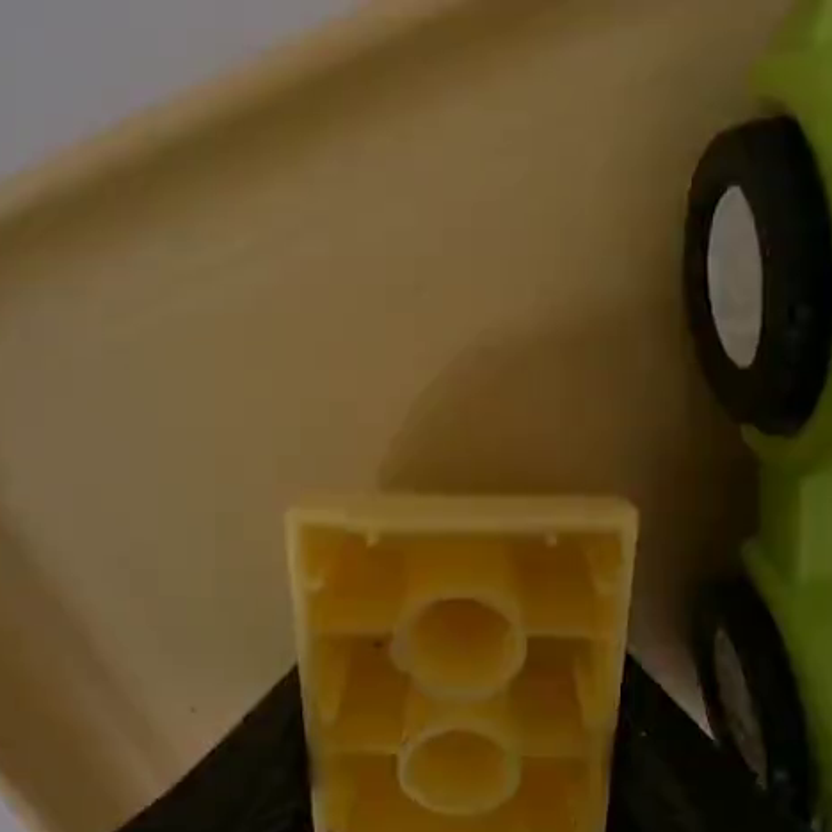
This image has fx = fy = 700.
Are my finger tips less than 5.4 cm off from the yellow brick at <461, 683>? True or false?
true
